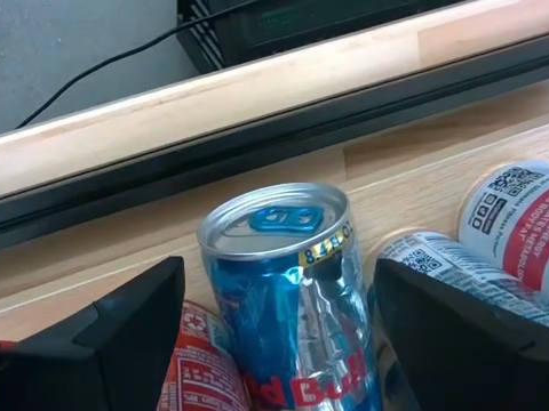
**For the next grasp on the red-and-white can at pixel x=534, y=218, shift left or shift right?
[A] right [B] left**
[A]

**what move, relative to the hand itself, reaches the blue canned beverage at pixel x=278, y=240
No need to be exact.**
0 centimeters left; 1 centimeter up; 0 centimeters forward.

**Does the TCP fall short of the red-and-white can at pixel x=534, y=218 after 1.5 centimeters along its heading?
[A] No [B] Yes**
[B]

